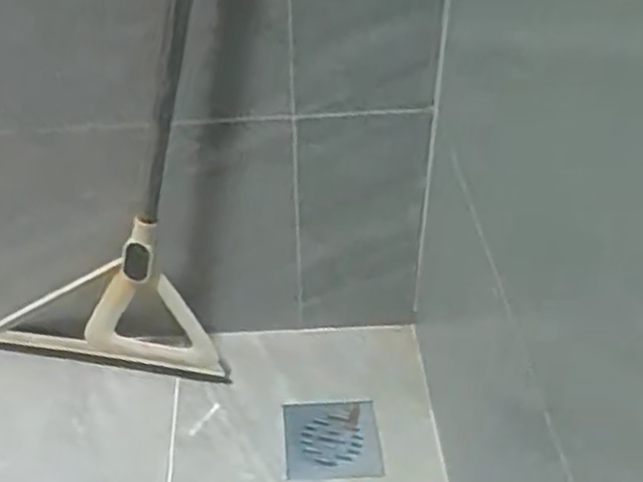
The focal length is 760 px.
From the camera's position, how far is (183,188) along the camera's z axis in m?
0.819

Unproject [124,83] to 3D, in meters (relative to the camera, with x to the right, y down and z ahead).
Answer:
(-0.180, -0.143, 0.699)

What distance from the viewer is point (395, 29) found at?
696 mm

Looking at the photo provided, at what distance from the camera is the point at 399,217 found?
85.3 centimetres

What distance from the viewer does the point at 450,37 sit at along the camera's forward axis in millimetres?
722

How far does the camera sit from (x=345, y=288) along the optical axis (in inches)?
35.58

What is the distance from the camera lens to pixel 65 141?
0.731 meters

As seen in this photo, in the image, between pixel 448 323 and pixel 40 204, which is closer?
pixel 40 204

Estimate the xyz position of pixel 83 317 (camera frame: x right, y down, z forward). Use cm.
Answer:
(-27.1, 8.6, 84.1)

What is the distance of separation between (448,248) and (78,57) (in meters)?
0.444

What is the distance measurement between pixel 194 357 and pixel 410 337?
0.267 metres

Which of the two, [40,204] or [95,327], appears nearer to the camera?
[40,204]

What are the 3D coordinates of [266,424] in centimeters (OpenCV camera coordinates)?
(-6.0, 20.2, 81.5)

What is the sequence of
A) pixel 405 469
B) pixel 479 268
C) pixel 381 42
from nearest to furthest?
1. pixel 381 42
2. pixel 405 469
3. pixel 479 268

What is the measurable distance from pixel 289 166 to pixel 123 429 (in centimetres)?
33.8

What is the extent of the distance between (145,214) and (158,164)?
0.181 ft

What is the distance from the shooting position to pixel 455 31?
0.714 m

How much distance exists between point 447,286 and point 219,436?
318mm

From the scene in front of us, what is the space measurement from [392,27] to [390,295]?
0.332 m

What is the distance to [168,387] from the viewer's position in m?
0.863

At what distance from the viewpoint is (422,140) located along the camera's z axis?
2.652ft

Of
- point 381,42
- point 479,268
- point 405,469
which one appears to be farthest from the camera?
point 479,268
